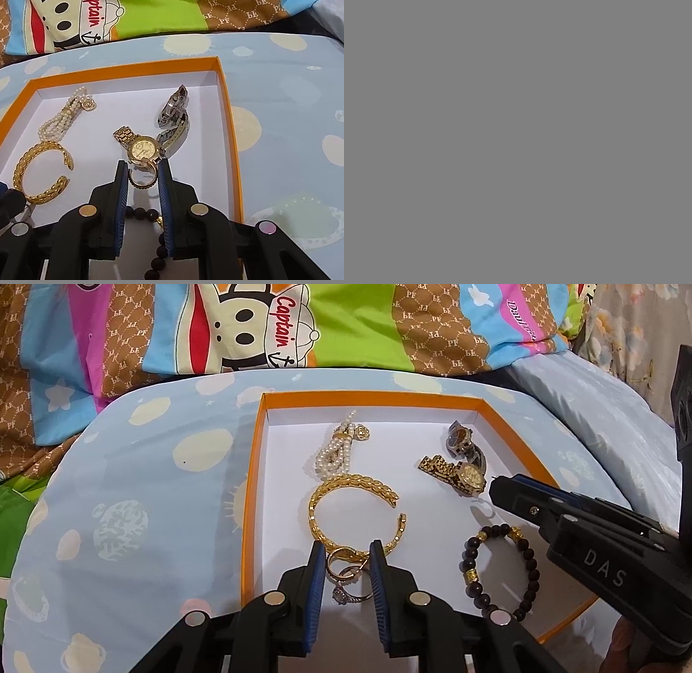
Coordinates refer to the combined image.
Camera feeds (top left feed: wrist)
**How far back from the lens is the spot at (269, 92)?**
19.0 cm

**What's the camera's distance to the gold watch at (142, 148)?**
15.6 cm

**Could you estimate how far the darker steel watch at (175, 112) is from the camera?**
17.5 cm

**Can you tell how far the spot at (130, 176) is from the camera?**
14.9 cm

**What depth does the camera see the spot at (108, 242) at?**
6.7 cm

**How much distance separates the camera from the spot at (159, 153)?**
15.3 cm

